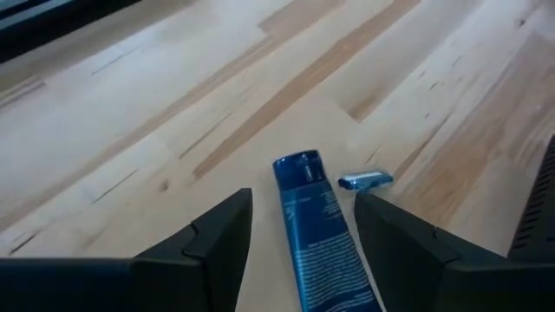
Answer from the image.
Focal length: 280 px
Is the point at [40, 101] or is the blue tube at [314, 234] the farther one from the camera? the point at [40, 101]
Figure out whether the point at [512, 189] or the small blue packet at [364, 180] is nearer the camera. the small blue packet at [364, 180]
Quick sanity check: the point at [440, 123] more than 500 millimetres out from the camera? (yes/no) no
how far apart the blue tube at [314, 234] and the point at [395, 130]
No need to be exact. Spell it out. one hundred twelve millimetres
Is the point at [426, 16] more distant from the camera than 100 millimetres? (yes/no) yes
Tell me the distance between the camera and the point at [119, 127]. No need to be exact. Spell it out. one hundred seventy-four millimetres
